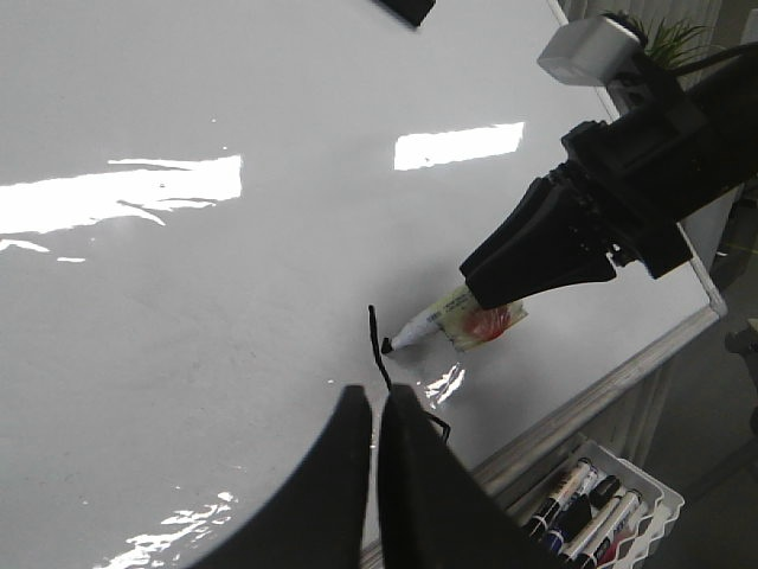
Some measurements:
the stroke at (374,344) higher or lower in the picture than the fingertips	Higher.
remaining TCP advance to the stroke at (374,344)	19.7 centimeters.
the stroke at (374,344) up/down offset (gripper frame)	Down by 8.9 centimeters.
